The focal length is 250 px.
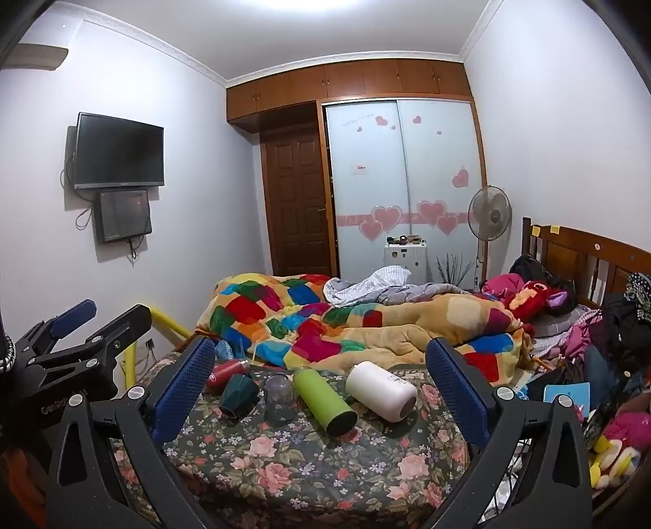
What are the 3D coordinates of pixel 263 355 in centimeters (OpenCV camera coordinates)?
(-18.6, 29.9, 82.1)

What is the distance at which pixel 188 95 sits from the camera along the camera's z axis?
1.587 m

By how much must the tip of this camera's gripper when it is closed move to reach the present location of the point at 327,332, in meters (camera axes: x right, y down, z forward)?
(0.038, 0.209, 0.820)

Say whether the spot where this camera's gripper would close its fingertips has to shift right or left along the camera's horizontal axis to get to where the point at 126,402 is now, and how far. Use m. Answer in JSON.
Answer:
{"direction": "left", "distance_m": 0.070}

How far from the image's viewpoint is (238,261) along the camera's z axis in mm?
2605

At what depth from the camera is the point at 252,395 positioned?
0.488 m

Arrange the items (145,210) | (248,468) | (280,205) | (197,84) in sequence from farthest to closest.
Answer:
(280,205) → (197,84) → (145,210) → (248,468)

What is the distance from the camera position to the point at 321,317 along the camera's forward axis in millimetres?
1070

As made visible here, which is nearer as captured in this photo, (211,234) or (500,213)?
(500,213)

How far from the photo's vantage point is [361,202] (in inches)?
88.80

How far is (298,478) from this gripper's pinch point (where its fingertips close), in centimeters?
35.9

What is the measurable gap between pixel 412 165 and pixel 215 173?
1.845 metres

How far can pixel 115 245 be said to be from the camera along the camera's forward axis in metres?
1.109

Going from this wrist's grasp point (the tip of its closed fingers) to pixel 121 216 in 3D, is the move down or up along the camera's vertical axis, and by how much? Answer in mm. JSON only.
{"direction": "up", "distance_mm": 332}

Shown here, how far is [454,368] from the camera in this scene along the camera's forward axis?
89 millimetres

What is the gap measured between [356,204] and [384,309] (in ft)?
4.989

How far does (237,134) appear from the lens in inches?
97.92

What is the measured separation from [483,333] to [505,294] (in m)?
0.583

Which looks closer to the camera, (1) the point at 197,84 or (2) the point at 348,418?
(2) the point at 348,418

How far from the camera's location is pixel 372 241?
7.606ft

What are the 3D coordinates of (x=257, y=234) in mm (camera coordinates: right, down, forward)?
(-754, -424, 3074)

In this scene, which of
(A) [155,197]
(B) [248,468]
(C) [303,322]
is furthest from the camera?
(A) [155,197]

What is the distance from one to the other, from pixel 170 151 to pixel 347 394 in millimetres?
1943

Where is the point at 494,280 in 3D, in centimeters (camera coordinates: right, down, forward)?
(109.1, 7.0, 127.9)

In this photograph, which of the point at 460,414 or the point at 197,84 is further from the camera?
the point at 197,84

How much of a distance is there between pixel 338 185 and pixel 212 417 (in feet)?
7.111

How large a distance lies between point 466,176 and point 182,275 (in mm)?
2601
